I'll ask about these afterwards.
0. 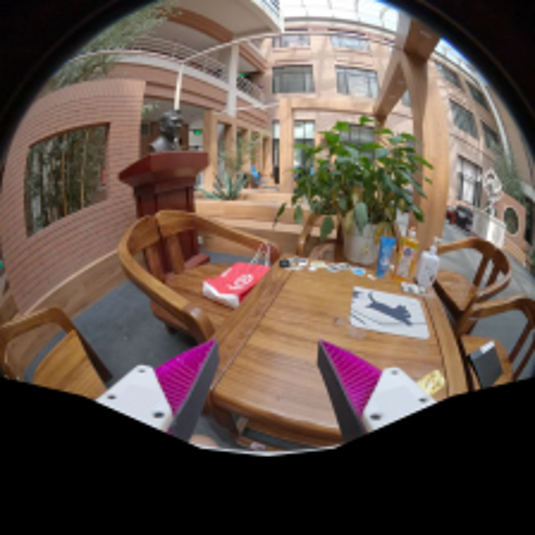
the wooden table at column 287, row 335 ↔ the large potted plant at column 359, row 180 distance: 93.4 cm.
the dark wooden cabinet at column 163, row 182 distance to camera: 135.2 cm.
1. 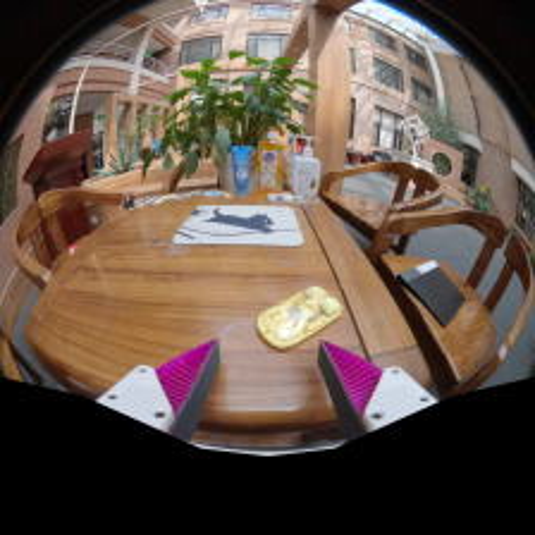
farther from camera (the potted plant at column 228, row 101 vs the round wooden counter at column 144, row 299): The potted plant.
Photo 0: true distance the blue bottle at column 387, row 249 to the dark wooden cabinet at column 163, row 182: 152.0 cm.
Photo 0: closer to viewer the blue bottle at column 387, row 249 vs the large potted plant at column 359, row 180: The blue bottle.
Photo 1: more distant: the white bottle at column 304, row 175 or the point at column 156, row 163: The point at column 156, row 163.
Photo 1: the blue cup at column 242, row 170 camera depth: 60.3 cm.
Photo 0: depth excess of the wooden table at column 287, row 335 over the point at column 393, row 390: 41.5 cm.
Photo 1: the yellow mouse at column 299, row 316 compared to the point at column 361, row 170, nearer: The yellow mouse at column 299, row 316.
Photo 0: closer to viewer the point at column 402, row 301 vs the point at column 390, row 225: The point at column 402, row 301.
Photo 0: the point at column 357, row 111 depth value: 338.0 cm.
